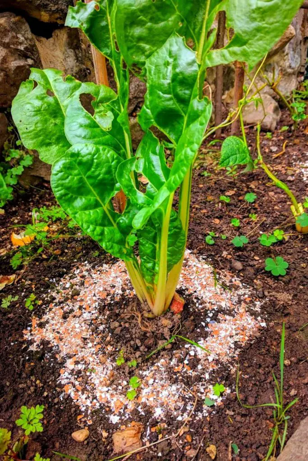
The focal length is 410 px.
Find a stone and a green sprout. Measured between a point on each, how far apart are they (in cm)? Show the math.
Stone: pixel (62, 52), depth ≈ 98.3 cm
Green sprout: pixel (31, 419), depth ≈ 57.5 cm
Offset across the image ≈ 69.8 cm
Depth offset = 98.3 − 57.5 = 40.8 cm
Total distance = √(offset across the image² + depth offset²) = √(69.8² + 40.8²) = 80.8 cm
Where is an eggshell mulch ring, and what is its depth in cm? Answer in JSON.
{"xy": [166, 368], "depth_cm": 62.4}
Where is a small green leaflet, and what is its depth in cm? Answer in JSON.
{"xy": [234, 152], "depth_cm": 78.7}
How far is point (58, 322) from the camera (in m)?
0.696
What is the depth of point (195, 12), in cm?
48.9
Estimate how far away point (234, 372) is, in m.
0.617
